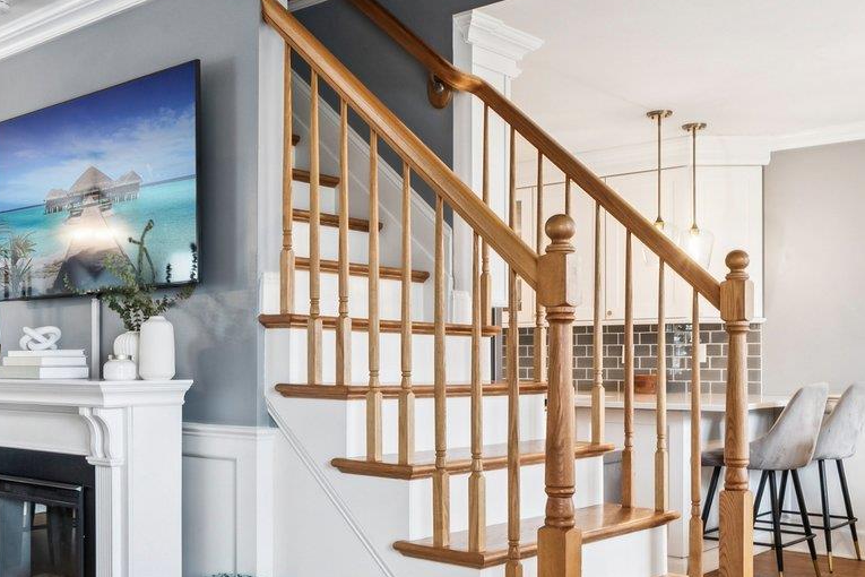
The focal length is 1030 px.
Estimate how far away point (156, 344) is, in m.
3.236
